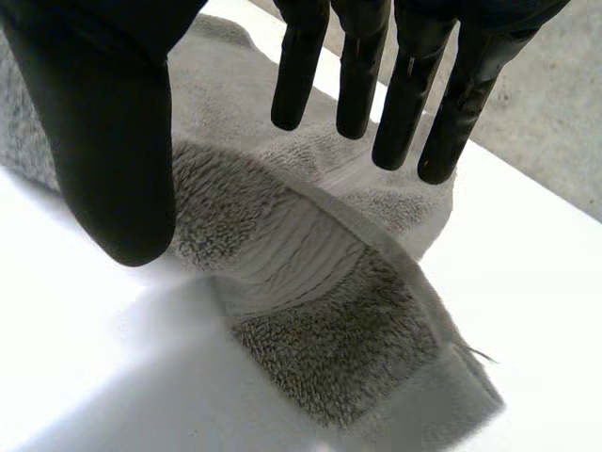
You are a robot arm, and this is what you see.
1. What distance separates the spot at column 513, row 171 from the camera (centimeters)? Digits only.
53.6
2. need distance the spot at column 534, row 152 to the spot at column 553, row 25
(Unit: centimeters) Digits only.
17.1
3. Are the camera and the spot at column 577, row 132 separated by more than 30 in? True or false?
False
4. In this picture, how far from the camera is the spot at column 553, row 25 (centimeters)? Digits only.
50.0
